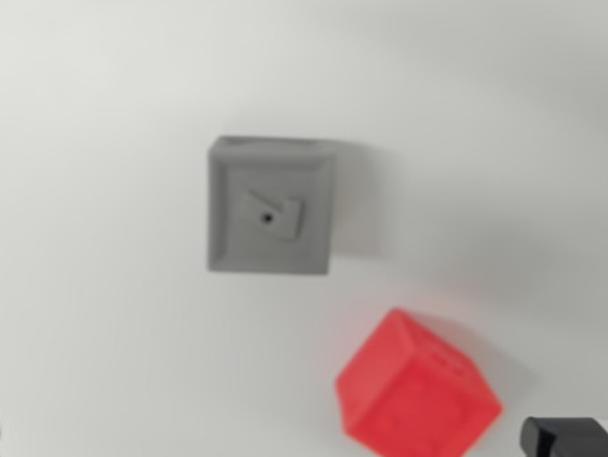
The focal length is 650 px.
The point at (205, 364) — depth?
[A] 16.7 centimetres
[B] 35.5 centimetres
B
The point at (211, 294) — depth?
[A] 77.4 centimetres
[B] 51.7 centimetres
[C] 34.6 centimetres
C
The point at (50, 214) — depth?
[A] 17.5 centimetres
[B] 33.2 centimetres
B
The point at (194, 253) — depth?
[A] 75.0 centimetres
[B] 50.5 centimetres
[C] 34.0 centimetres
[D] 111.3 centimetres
C
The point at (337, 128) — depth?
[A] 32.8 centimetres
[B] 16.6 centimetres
A
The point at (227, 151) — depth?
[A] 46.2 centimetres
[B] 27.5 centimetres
B
